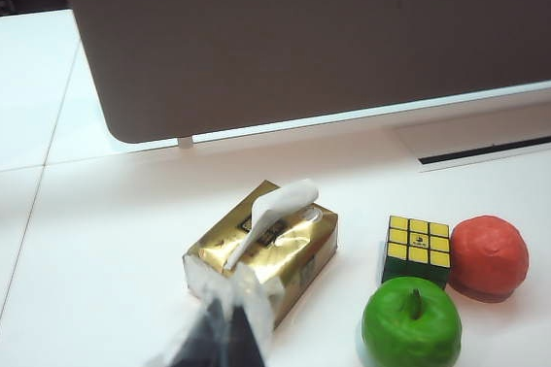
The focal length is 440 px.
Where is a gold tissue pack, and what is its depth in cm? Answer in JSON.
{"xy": [294, 248], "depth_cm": 42.3}
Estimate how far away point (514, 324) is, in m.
0.413
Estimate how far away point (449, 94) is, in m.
0.718
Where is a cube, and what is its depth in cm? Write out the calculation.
Location: (418, 243)
Opposite edges: (385, 248), (449, 256)
Size in pixels = sqrt((449 - 385)^2 + (256 - 248)^2) = 64 px
True size: about 5.8 cm
Distance from the camera = focal length * true size / size in pixels = 440 * 5.8 / 64 = 39.9 cm
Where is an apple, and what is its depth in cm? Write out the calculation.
Location: (411, 327)
Opposite edges: (361, 325), (461, 325)
Size in pixels = 461 - 361 = 100 px
True size: about 7.6 cm
Distance from the camera = focal length * true size / size in pixels = 440 * 7.6 / 100 = 33.4 cm
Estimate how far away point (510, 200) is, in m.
0.550
